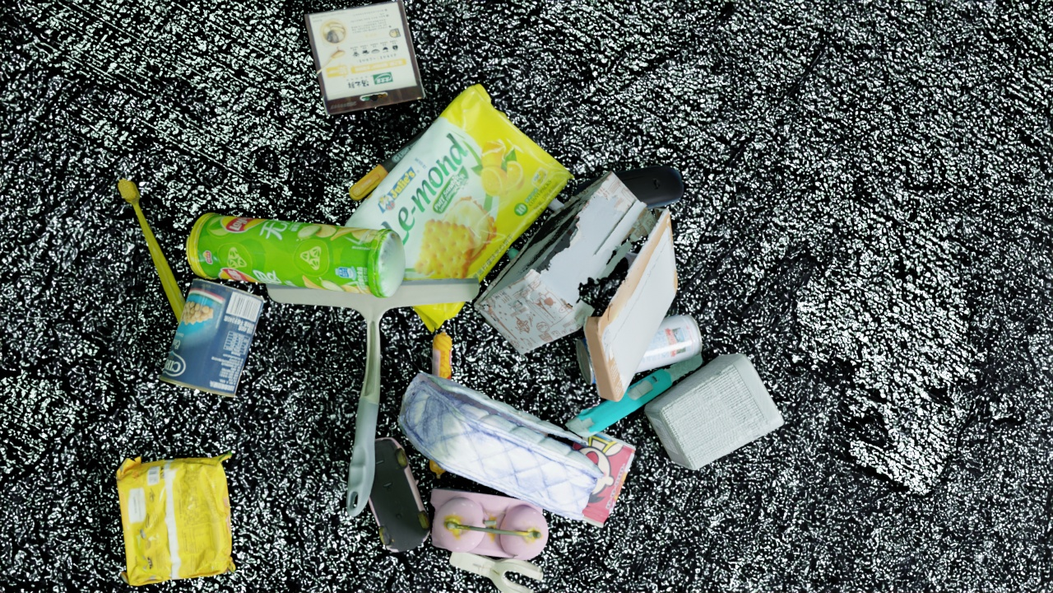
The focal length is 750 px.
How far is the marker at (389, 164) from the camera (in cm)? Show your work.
Edge pixels: (350, 198), (424, 133)
Physical span across the line of sight ≈ 11.4 cm
Span in the image = sqrt((424 - 350)^2 + (198 - 133)^2) = 98 px
Depth = focal length * physical span / span in the image = 750 * 11.4 / 98 = 87.2 cm
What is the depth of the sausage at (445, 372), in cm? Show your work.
Edge pixels: (442, 331), (439, 476)
Physical span across the line of sight ≈ 16.2 cm
Span in the image = sqrt((442 - 439)^2 + (476 - 331)^2) = 145 px
Depth = focal length * physical span / span in the image = 750 * 16.2 / 145 = 83.8 cm
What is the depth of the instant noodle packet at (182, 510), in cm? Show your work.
Edge pixels: (175, 458), (175, 579)
Physical span across the line of sight ≈ 12.5 cm
Span in the image = 579 - 458 = 121 px
Depth = focal length * physical span / span in the image = 750 * 12.5 / 121 = 77.5 cm
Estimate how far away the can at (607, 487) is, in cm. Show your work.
Edge pixels: (600, 432), (600, 527)
Physical span across the line of sight ≈ 10.4 cm
Span in the image = 527 - 432 = 95 px
Depth = focal length * physical span / span in the image = 750 * 10.4 / 95 = 82.1 cm
